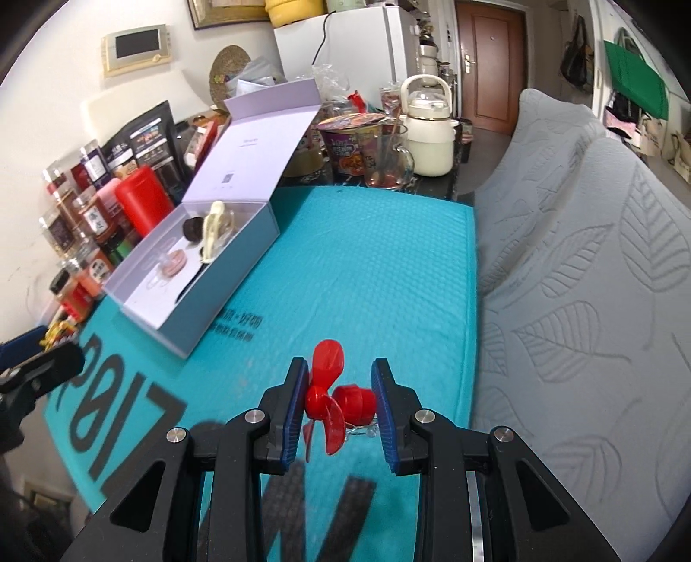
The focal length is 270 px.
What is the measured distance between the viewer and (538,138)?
0.427 metres

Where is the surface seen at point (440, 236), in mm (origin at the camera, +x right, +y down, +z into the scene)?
(127, -73, 312)

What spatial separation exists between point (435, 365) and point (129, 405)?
1.152ft

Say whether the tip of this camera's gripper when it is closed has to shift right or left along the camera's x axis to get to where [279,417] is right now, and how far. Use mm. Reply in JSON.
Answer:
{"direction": "left", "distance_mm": 19}

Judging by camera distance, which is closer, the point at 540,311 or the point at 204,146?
the point at 540,311

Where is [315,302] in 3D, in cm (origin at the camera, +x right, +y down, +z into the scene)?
(-2.7, 0.8, 29.0)

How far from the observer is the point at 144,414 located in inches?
8.76

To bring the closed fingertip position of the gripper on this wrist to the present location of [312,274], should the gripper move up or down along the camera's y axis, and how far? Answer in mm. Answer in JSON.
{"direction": "up", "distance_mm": 61}

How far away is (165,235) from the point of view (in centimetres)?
40.4

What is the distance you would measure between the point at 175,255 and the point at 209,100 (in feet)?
1.826

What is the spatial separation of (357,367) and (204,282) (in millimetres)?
191

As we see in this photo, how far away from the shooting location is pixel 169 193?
19.58 inches

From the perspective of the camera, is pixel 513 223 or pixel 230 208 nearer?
pixel 230 208

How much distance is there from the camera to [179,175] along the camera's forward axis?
19.19 inches

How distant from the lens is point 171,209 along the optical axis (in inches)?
18.78

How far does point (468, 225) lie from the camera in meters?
0.312

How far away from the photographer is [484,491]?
0.169ft

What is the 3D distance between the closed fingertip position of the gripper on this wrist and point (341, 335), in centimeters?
12.9

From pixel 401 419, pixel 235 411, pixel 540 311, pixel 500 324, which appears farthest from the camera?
pixel 500 324

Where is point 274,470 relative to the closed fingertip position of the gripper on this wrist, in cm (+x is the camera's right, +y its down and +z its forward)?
(-1.9, 1.3, -6.8)

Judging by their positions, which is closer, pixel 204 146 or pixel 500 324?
pixel 500 324

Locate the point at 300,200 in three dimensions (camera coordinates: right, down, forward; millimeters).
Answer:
(-65, -155, 416)

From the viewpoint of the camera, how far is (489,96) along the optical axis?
2369 millimetres

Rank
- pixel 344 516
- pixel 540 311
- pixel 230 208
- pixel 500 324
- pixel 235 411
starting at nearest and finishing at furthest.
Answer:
pixel 344 516
pixel 235 411
pixel 540 311
pixel 500 324
pixel 230 208

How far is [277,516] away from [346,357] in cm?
16.0

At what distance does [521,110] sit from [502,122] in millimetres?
3257

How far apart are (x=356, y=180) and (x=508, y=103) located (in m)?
3.698
